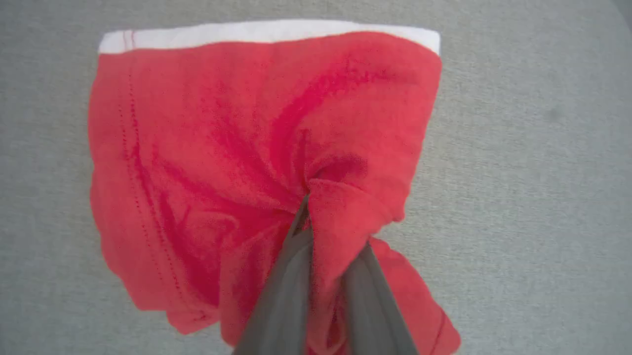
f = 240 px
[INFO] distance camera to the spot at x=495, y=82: 190 mm.
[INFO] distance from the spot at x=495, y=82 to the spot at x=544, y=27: 72 mm.
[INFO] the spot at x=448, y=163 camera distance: 172 mm.
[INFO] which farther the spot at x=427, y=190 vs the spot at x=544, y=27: The spot at x=544, y=27.
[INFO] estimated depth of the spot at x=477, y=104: 184 mm.
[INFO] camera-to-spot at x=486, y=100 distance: 186 mm.
